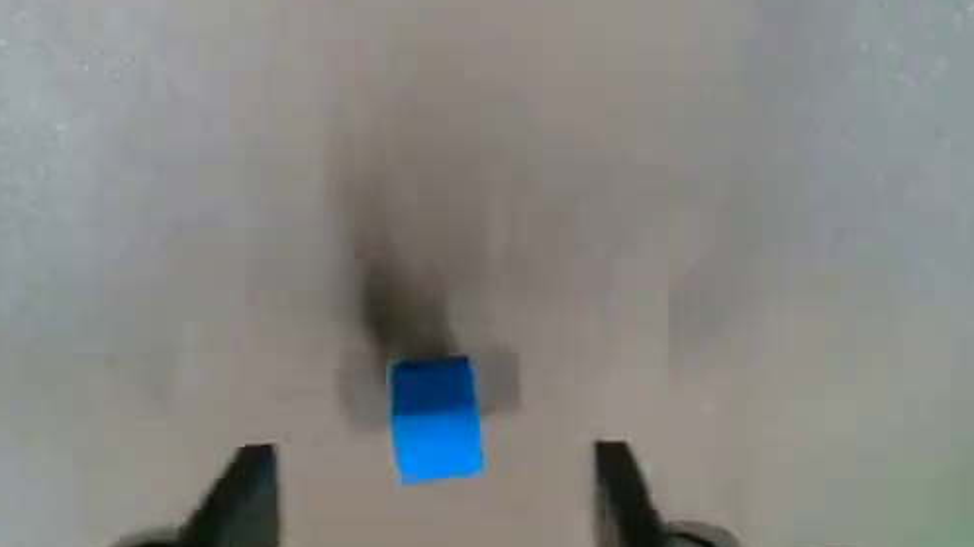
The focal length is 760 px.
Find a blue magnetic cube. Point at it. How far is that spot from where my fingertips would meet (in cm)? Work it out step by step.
Where the fingertips would meet: pixel (441, 465), depth ≈ 15.6 cm
Blue magnetic cube: pixel (434, 420), depth ≈ 16.4 cm
Ahead = object depth - fingertip depth = 16.4 - 15.6 = 0.8 cm
Right of the fingertips ≈ -0.2 cm
Down from the fingertips ≈ -0.7 cm
Total distance = sqrt(ahead^2 + right^2 + down^2) = sqrt(0.8^2 + (-0.2)^2 + (-0.7)^2) = 1.1 cm
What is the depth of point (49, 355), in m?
0.18
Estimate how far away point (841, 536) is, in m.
0.22
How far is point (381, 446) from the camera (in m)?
0.20
